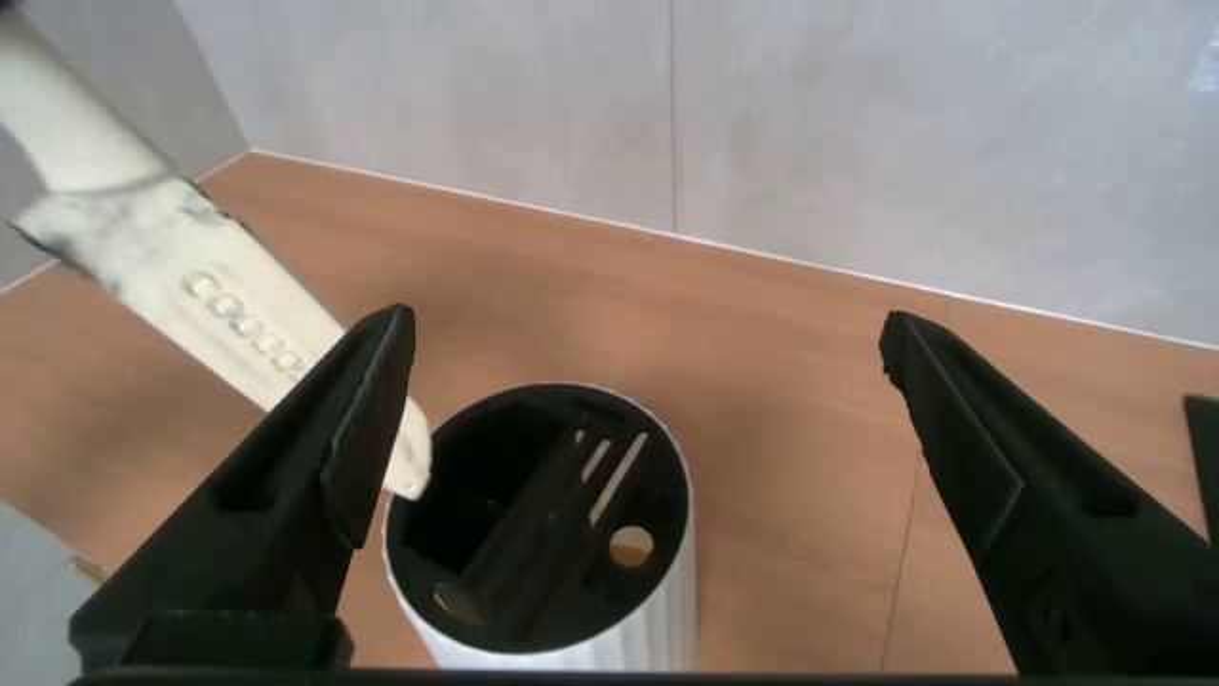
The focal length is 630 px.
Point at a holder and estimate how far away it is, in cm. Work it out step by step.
Position in the image: (543, 524)
Opposite edges: (385, 526), (692, 526)
Span in pixels = 692 - 385 = 307 px
Real span ≈ 14.1 cm
Distance from the camera = focal length * real span / span in pixels = 630 * 14.1 / 307 = 28.9 cm
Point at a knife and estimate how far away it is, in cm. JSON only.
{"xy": [210, 286], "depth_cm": 19.9}
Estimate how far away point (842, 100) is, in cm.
58.3
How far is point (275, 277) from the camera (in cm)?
20.8
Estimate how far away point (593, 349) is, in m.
0.66
